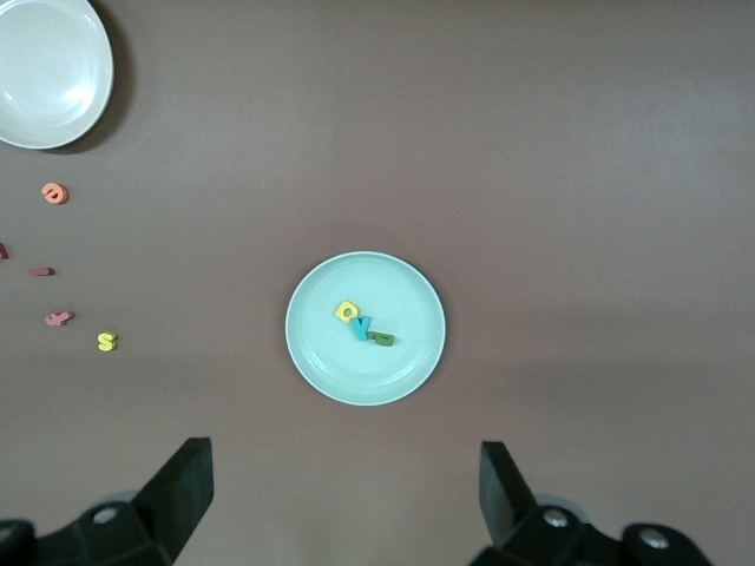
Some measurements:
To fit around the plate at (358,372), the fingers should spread 20 centimetres.
